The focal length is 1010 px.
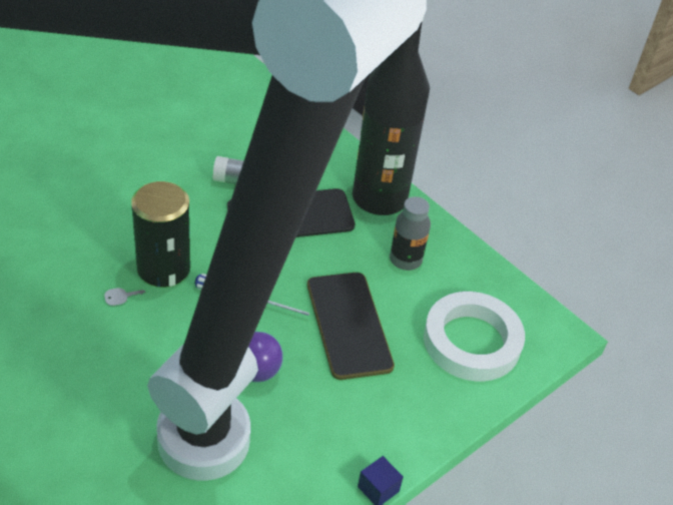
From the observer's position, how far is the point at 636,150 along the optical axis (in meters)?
2.60

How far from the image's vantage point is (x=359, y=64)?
581 millimetres

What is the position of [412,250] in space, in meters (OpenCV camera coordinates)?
(0.093, -0.002, 1.250)

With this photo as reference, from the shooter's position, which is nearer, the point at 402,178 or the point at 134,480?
the point at 134,480

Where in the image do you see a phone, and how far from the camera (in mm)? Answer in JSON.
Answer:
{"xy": [350, 326], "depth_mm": 1196}

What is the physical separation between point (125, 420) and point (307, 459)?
7.97 inches

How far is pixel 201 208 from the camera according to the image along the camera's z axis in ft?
4.32

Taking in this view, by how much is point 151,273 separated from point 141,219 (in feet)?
0.28

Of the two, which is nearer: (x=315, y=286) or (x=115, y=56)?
(x=315, y=286)

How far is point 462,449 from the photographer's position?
1.10m

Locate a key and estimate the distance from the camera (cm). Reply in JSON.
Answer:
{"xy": [119, 297], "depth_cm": 120.0}

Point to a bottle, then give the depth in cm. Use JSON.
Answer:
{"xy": [411, 234], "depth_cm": 123.0}

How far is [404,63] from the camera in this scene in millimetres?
1184

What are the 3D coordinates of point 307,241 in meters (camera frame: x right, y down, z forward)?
(-0.037, -0.013, 1.295)

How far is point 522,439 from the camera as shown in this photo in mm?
1974

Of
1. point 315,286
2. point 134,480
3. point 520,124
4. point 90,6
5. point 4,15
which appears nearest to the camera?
point 90,6

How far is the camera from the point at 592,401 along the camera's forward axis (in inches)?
80.77

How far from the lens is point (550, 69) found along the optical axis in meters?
2.81

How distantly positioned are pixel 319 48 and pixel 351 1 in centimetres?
3.3

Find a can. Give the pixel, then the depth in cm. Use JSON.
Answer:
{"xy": [161, 233], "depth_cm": 114.7}

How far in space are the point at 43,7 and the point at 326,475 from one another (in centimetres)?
56.9
